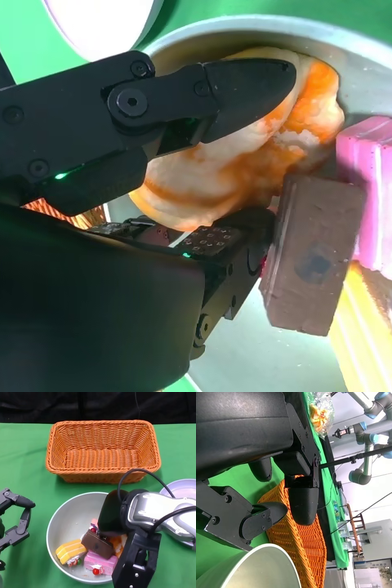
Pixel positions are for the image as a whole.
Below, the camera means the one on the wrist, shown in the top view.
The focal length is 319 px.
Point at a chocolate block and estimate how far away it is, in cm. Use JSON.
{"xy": [315, 254], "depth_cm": 13.3}
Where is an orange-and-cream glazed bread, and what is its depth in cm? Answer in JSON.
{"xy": [229, 163], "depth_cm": 15.9}
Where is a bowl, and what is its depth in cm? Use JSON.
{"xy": [384, 82], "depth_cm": 12.0}
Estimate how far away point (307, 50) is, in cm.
12.0
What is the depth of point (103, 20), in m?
0.254
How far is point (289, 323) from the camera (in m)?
0.126
